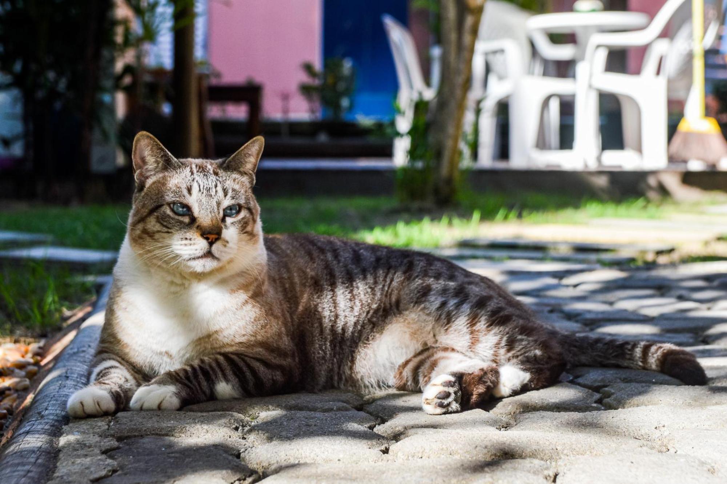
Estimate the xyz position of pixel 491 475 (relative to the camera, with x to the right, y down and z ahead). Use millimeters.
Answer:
(297, 541, 1828)

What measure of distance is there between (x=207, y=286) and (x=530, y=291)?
7.23 feet

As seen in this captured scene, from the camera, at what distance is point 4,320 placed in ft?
13.3

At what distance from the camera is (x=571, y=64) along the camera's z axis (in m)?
14.8

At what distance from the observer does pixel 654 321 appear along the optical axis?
3701mm

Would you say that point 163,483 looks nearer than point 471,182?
Yes

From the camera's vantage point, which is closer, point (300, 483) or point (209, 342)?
point (300, 483)

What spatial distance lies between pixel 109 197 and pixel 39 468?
8106mm

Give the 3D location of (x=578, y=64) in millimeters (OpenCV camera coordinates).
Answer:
(2681, -2212, 9828)

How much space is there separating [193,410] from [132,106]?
9.72 m

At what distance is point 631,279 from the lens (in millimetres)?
4656

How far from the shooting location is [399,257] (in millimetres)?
3213

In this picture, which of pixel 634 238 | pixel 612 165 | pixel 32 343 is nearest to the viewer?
pixel 32 343

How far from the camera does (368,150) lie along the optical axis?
13711 mm

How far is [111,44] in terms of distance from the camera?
931 cm

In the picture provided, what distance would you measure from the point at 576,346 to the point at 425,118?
521 centimetres

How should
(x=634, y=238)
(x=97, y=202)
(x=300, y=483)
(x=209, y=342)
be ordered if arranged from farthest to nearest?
1. (x=97, y=202)
2. (x=634, y=238)
3. (x=209, y=342)
4. (x=300, y=483)

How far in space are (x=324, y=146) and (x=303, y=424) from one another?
37.9ft

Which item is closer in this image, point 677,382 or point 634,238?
point 677,382

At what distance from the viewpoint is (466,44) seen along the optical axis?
7230mm

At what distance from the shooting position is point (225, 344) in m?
2.69

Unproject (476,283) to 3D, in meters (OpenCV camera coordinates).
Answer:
(0.43, 0.16, 3.04)

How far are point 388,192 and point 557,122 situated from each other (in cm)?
389
